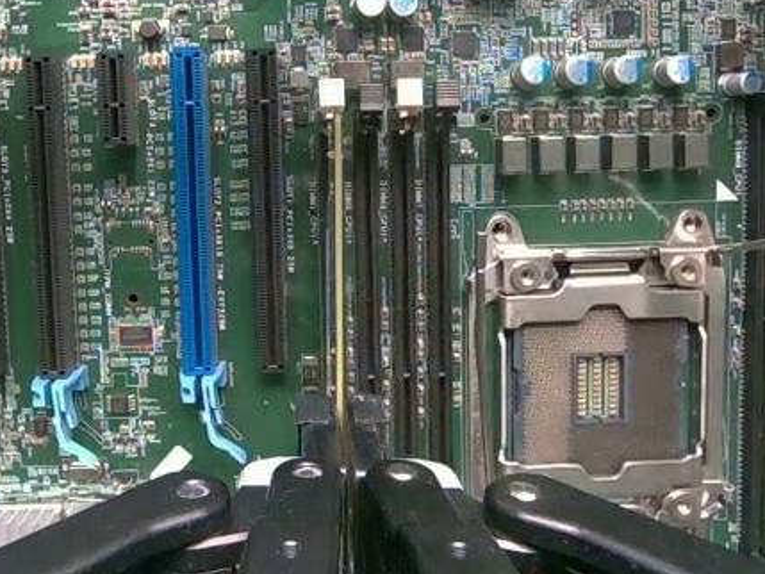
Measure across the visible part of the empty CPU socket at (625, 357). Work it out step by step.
Actual size ≈ 7.0 cm
Edge pixels: (486, 359), (725, 356)
Apparent size = √((725 - 486)² + (359 - 356)²) = 239 px
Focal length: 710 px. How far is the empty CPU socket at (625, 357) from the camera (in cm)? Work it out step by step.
Distance = focal length × actual size / apparent size = 710 × 7.0 / 239 = 20.8 cm
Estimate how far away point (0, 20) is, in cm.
19.7
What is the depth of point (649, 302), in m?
0.198
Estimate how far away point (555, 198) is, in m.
0.202
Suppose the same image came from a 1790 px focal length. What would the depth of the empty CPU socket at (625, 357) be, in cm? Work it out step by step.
Distance = focal length × actual size / apparent size = 1790 × 7.0 / 239 = 52.4 cm
